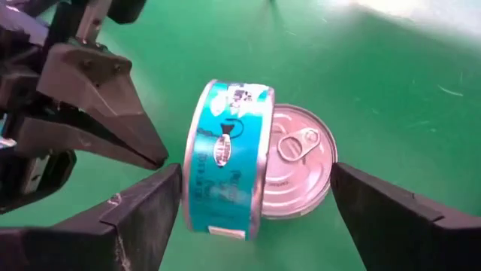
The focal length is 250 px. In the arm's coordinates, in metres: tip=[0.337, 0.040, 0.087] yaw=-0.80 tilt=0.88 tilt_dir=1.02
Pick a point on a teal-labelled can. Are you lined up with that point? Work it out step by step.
Teal-labelled can: pixel (229, 132)
Going straight down, the gripper lands at: (262, 175)
Offset right in the image ≈ -0.010 m
Offset up in the image ≈ 0.014 m
Image right, in the arm's axes = (cos(yaw), sin(yaw)) = (cos(-0.80), sin(-0.80)) = (0.697, -0.717)
Image up, in the arm's axes = (-sin(yaw), cos(yaw)) = (0.717, 0.697)
Move = offset right × image right + offset up × image up = -0.010 × (0.697, -0.717) + 0.014 × (0.717, 0.697) = (0.003, 0.017) m
Goal = tip + move = (0.337, 0.040) + (0.003, 0.017) = (0.340, 0.057) m
Distance to move = √(0.003² + 0.017²) = 0.017 m
Lined up (within 0.02 m)? 0.017 < 0.02, so yes
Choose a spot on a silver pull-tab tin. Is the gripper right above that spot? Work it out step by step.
Silver pull-tab tin: pixel (306, 136)
Going straight down, the gripper lands at: (262, 175)
Offset right in the image ≈ 0.021 m
Offset up in the image ≈ 0.048 m
Image right, in the arm's axes = (cos(yaw), sin(yaw)) = (cos(-0.80), sin(-0.80)) = (0.697, -0.717)
Image up, in the arm's axes = (-sin(yaw), cos(yaw)) = (0.717, 0.697)
Move = offset right × image right + offset up × image up = 0.021 × (0.697, -0.717) + 0.048 × (0.717, 0.697) = (0.049, 0.018) m
Goal = tip + move = (0.337, 0.040) + (0.049, 0.018) = (0.386, 0.058) m
Distance to move = √(0.049² + 0.018²) = 0.052 m
Lined up (within 0.02 m)? 0.052 ≥ 0.02, so no
